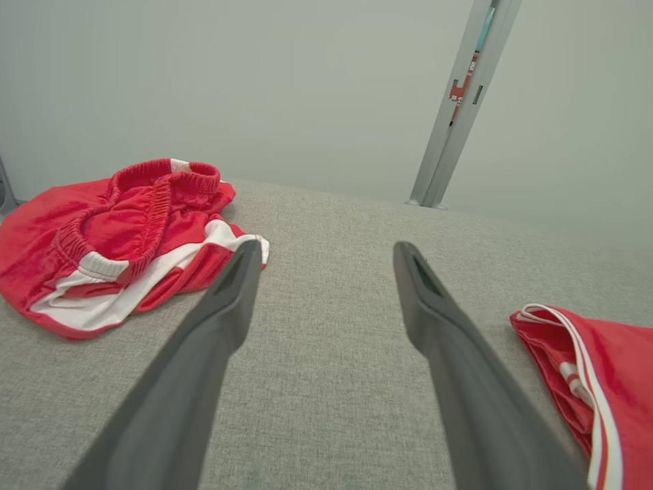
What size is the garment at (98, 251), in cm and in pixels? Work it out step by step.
Physical size ≈ 19.0 cm
Edge pixels: (1, 292), (234, 195)
Size in the image = √((234 − 1)² + (292 − 195)²) = 252 px
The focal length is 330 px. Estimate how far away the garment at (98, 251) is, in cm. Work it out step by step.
Depth = focal length × physical size ÷ size in the image = 330 × 19.0 ÷ 252 = 24.9 cm
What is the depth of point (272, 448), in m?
0.173
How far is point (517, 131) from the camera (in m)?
0.673
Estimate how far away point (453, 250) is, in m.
0.351
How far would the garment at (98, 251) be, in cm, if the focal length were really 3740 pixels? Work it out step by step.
Depth = focal length × physical size ÷ size in the image = 3740 × 19.0 ÷ 252 = 282.0 cm
